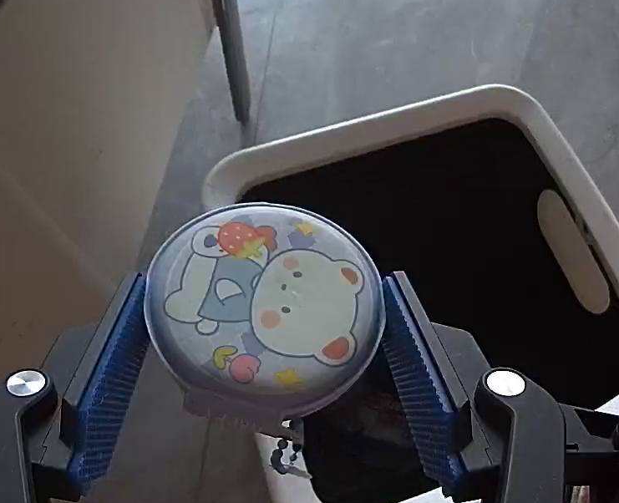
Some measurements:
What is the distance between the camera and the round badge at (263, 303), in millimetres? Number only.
112
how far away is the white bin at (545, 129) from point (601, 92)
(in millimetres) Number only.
511
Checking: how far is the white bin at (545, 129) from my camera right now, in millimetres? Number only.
273
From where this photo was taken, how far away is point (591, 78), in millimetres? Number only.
668
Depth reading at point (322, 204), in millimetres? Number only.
299
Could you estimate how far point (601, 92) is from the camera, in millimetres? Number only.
655
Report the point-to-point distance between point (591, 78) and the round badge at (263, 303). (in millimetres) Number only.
757
